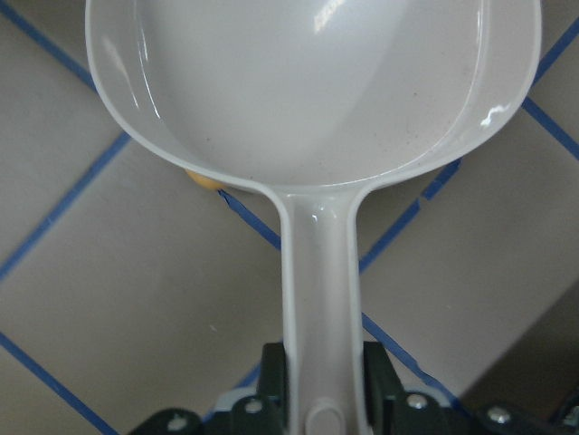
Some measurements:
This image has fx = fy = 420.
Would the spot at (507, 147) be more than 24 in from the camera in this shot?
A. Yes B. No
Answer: B
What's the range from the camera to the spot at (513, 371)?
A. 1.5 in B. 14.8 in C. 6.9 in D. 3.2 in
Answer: B
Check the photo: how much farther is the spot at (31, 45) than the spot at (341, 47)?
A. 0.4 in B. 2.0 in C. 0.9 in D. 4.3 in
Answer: D
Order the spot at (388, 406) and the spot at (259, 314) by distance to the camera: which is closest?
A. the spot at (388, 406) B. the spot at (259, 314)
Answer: A
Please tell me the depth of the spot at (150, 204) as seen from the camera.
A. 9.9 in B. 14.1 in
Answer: B
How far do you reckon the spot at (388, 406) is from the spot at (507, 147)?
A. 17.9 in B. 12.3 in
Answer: B
